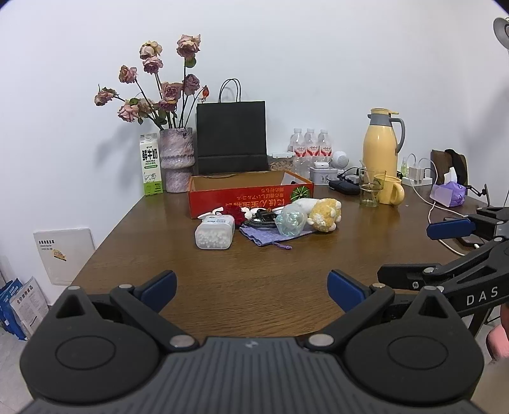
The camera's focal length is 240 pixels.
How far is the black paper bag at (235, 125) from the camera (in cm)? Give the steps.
Physical size ≈ 25.1 cm
Edges: (196, 128), (265, 124)
Apparent size = √((265 − 196)² + (128 − 124)²) = 69 px
Distance from the camera = focal length × physical size ÷ apparent size = 240 × 25.1 ÷ 69 = 87.3 cm
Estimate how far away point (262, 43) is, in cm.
81.4
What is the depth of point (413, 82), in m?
0.95
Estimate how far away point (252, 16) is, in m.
0.76
